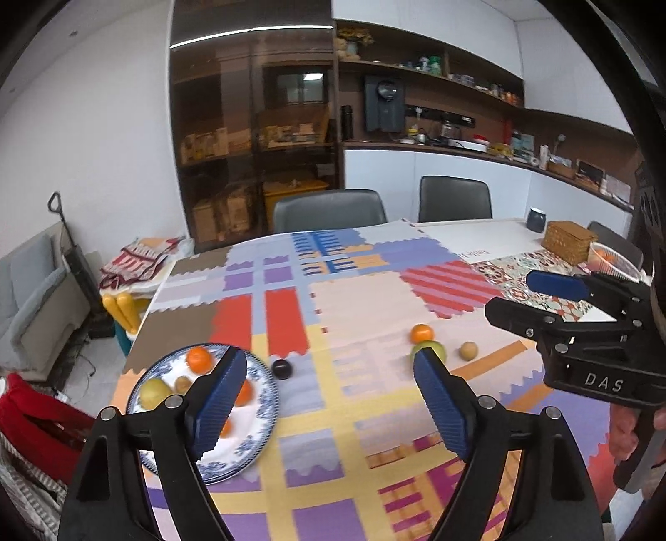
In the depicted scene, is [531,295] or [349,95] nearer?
[531,295]

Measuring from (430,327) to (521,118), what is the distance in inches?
99.82

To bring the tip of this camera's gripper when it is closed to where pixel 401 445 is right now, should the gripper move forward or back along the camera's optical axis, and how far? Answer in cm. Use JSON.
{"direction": "forward", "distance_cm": 9.8}

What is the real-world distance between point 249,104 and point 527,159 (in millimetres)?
2074

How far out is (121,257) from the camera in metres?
1.149

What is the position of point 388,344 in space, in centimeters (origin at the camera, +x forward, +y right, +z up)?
(36.2, 8.6, -9.0)

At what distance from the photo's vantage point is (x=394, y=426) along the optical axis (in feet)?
0.822

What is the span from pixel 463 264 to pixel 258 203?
1.044 metres

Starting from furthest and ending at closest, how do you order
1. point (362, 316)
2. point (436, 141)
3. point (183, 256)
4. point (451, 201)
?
point (436, 141), point (183, 256), point (451, 201), point (362, 316)

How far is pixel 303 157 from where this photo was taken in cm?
124.1

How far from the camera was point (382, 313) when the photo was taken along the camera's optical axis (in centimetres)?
42.4

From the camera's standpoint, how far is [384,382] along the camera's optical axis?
1.002 ft

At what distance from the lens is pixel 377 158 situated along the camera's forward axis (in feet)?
3.754

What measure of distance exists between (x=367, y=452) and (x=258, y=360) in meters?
0.185

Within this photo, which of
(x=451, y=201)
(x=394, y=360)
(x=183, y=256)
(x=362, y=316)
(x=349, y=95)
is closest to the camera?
(x=394, y=360)

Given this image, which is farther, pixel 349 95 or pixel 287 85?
pixel 349 95

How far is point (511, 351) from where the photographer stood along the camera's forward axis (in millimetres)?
322

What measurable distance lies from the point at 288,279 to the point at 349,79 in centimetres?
147.1

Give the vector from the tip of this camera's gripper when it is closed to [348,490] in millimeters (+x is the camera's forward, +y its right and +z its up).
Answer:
(59, 18, -168)

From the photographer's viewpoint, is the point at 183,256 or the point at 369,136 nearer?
the point at 183,256

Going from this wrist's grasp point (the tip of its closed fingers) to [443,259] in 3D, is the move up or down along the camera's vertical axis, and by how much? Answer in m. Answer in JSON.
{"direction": "up", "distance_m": 0.094}

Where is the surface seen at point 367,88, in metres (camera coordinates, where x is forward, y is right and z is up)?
(1.226, 0.228, 1.199)

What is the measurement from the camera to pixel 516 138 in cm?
157.0

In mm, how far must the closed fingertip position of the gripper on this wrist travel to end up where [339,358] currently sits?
225

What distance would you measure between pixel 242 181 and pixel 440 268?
1119 millimetres

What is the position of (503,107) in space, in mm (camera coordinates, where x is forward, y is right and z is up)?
(1453, 1514, 1534)

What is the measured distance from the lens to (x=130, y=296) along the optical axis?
0.942 m
